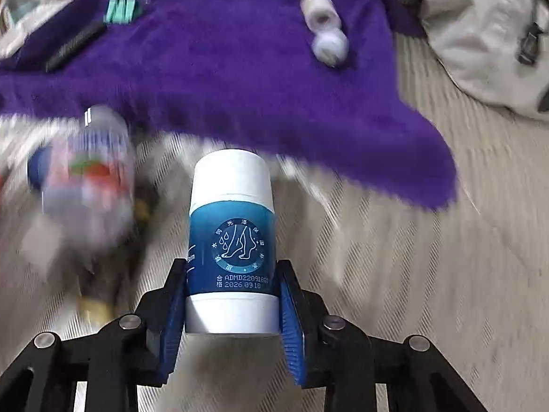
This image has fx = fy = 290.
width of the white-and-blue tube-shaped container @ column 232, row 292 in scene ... 3.0 centimeters.
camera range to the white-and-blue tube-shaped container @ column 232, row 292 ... 9.0 centimeters.
